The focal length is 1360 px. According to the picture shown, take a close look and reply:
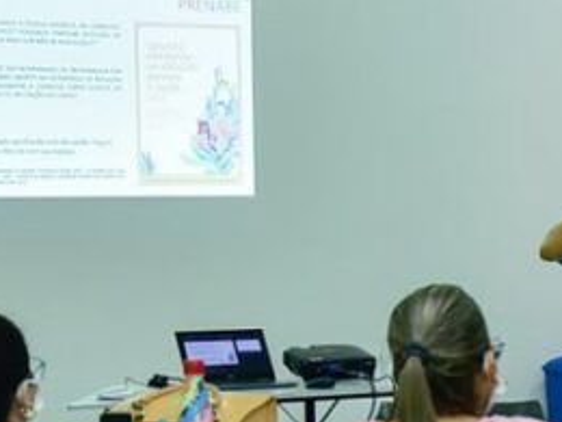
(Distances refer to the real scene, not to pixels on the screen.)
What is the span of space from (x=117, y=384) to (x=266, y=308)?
2.51 ft

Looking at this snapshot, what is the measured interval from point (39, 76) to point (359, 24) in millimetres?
1507

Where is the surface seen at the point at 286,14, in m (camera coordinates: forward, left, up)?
(6.43, -0.03, 0.91)

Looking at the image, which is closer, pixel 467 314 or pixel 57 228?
pixel 467 314

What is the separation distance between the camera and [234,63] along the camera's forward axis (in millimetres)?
6333

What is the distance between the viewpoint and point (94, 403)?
442cm

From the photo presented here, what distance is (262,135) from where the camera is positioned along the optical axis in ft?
21.0

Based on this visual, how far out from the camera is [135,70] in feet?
20.2

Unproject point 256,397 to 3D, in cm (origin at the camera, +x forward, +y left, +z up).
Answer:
(296, 5, -40)

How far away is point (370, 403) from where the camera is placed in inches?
255

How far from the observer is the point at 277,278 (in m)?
6.41

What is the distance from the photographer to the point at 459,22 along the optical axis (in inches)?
261

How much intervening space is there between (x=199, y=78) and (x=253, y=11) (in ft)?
1.39

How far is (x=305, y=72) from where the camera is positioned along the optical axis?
646 cm

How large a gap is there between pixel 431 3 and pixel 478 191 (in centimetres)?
93

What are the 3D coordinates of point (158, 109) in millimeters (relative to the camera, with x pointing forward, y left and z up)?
(6186, 533, 446)

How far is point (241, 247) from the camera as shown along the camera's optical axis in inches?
252

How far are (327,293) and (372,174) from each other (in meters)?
0.61

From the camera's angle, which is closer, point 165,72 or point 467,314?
point 467,314

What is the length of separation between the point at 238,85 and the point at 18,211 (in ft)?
3.70
